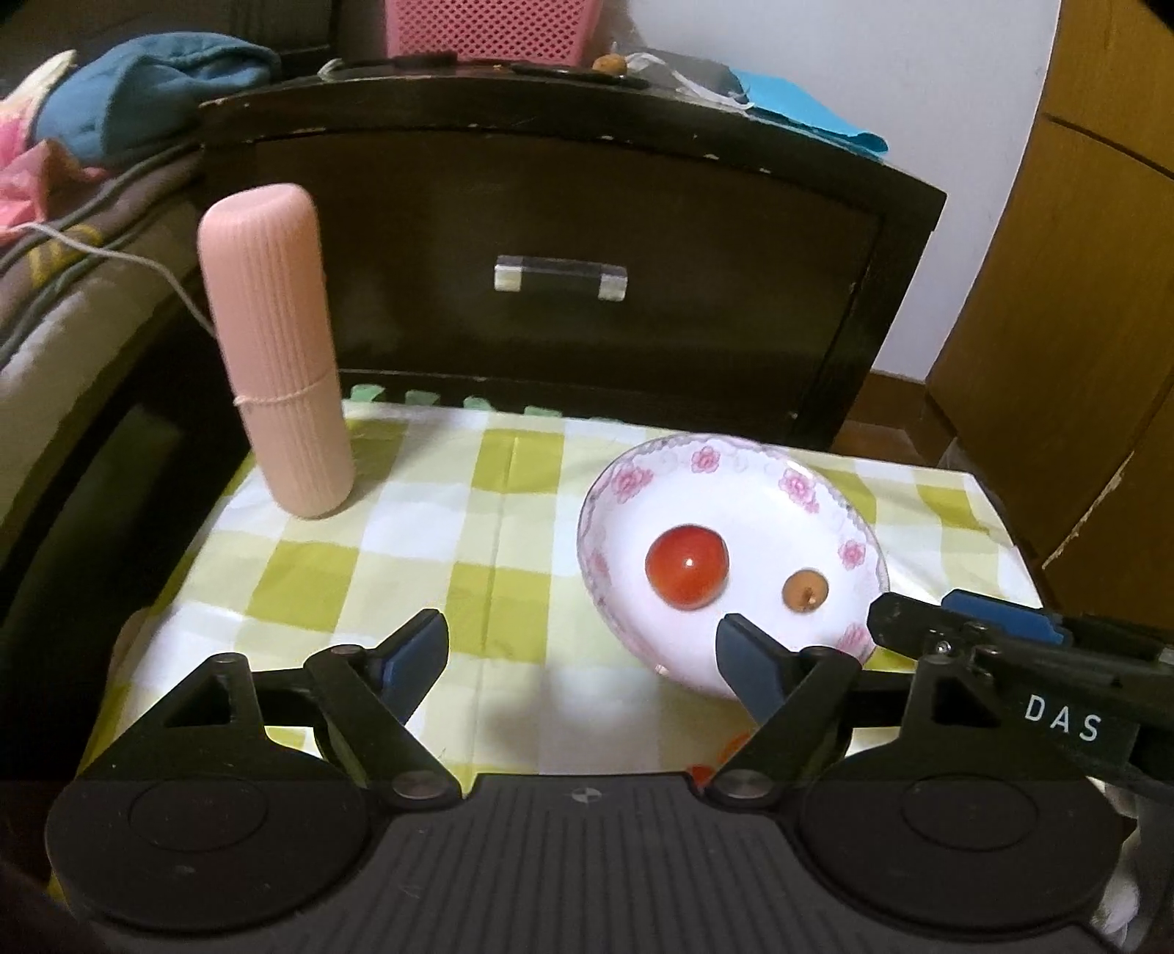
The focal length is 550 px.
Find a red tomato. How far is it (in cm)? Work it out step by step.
Location: (687, 566)
Endpoints: (687, 525), (687, 610)
Size in the image = 610 - 525 = 85 px
True size: about 4.5 cm
Depth = focal length * true size / size in the image = 550 * 4.5 / 85 = 29.1 cm
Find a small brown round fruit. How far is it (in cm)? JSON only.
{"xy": [804, 589], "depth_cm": 28.6}
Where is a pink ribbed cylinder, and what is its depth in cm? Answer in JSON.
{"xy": [276, 353], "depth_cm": 22.4}
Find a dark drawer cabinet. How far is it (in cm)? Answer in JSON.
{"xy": [558, 279], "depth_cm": 35.5}
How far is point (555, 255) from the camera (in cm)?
35.8
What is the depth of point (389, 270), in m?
0.358
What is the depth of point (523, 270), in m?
0.348
